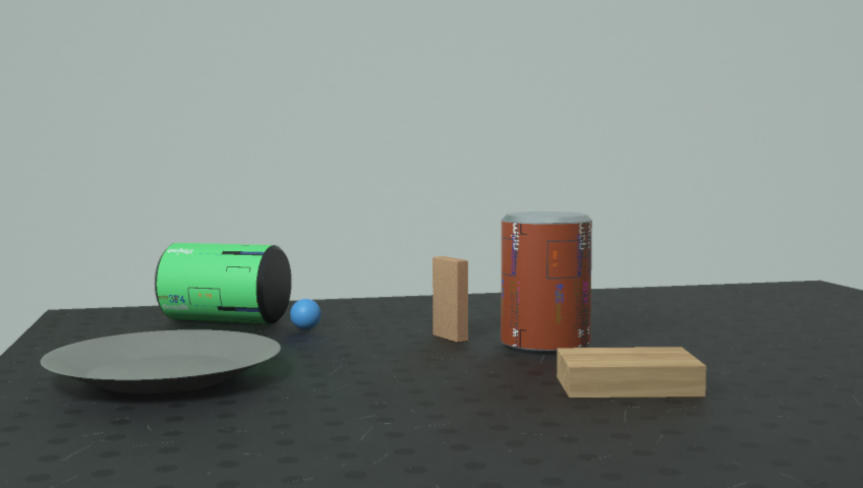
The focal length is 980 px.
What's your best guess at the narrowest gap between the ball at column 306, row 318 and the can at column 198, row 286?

~2.2 cm

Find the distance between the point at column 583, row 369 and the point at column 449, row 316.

~21.2 cm

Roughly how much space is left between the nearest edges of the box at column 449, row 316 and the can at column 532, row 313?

~3.0 cm

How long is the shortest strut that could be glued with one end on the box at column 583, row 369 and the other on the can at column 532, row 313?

~7.3 cm

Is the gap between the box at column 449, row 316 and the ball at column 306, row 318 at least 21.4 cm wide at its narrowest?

No

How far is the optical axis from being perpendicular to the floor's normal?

~6°

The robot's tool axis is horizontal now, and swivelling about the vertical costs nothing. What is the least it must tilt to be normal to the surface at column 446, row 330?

~0°

